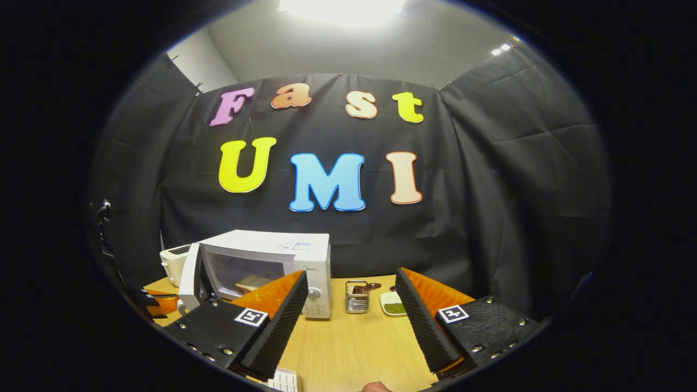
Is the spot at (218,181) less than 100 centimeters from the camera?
yes

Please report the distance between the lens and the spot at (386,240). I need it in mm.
About 772 millimeters.

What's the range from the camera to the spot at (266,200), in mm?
Estimated at 719 millimeters.

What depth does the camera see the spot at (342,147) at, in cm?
About 79.4 centimeters.

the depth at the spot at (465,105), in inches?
27.7 inches, roughly.

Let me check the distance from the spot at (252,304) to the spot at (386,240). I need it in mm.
Around 745 millimeters, point to point.

